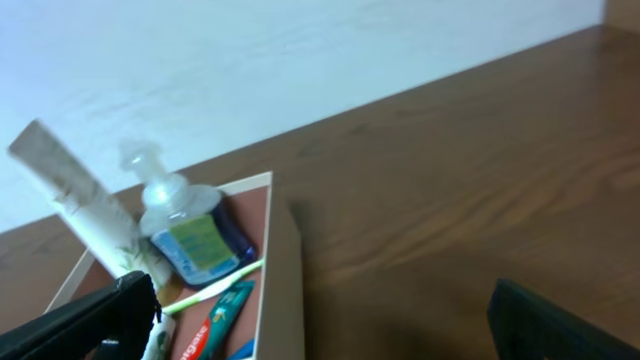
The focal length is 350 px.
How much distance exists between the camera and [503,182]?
14.38 inches

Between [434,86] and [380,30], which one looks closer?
[380,30]

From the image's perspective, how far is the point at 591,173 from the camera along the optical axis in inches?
13.42

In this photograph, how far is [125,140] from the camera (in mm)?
575

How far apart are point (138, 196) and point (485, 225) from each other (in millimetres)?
528

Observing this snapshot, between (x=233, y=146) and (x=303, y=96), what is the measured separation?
15.2 cm

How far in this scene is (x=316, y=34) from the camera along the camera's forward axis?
525 mm

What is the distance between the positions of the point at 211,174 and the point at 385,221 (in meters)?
0.320

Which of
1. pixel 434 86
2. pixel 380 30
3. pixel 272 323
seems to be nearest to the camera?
pixel 272 323

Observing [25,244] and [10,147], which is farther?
[25,244]

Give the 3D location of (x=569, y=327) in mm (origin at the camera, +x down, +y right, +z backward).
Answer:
(30, 50, -70)

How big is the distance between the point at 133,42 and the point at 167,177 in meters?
0.311

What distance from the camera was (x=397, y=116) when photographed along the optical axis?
0.544m

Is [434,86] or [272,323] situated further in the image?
[434,86]

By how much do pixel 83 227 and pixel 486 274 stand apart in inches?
13.27

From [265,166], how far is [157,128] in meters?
0.200

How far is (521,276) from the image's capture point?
278 mm

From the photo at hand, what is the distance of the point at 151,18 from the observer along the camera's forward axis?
1.574 feet

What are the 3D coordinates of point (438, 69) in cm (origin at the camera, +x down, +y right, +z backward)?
(-18.9, 20.3, -59.0)

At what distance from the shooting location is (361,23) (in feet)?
1.723

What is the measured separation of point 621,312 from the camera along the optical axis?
237 millimetres

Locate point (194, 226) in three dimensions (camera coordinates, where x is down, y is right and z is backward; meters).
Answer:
(0.042, -0.112, -0.310)

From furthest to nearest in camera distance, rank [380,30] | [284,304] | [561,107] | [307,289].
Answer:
1. [380,30]
2. [561,107]
3. [307,289]
4. [284,304]
